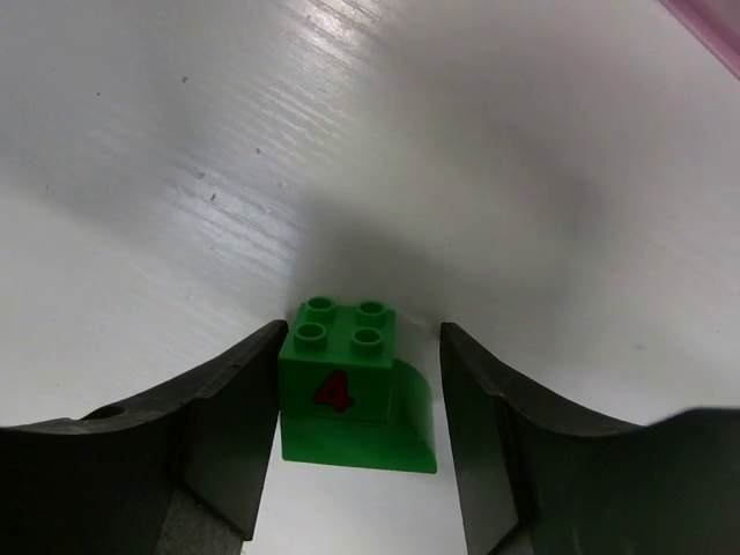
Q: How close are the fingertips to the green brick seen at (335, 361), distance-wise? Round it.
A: approximately 3 centimeters
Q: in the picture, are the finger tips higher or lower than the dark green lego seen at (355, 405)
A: higher
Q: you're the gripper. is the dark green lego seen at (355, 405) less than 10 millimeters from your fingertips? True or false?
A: false
